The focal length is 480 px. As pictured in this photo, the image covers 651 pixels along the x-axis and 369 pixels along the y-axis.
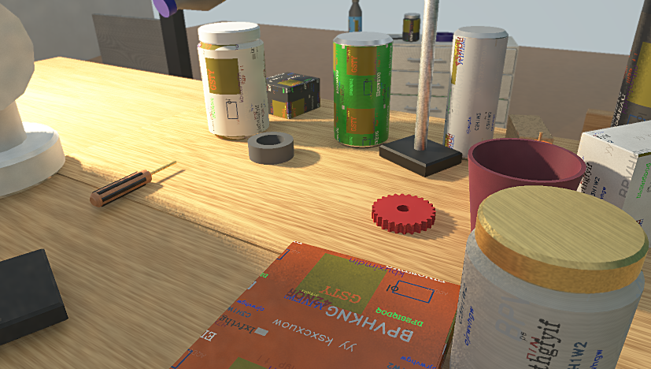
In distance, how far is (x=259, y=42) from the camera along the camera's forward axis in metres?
0.558

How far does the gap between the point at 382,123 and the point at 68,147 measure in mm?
381

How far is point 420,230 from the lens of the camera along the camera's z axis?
15.41 inches

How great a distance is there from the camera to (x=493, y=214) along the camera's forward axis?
0.212 meters

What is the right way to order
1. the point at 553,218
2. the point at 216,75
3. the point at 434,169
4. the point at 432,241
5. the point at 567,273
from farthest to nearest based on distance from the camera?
the point at 216,75
the point at 434,169
the point at 432,241
the point at 553,218
the point at 567,273

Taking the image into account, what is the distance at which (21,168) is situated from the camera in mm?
461

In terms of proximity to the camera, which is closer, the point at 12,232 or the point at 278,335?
the point at 278,335

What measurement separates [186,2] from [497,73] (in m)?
0.399

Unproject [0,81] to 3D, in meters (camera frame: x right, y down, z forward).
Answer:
(-0.299, -0.094, 0.438)

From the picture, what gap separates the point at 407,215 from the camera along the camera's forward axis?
15.74 inches

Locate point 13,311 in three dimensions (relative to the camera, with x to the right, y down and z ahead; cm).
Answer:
(-19.2, 7.8, 29.4)

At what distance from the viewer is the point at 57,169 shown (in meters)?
0.504

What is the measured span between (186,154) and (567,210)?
430 mm

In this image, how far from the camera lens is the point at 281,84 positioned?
0.648 meters

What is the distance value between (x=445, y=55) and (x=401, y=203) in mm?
1672

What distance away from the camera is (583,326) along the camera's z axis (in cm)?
18.7

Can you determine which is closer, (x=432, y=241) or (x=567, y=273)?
(x=567, y=273)
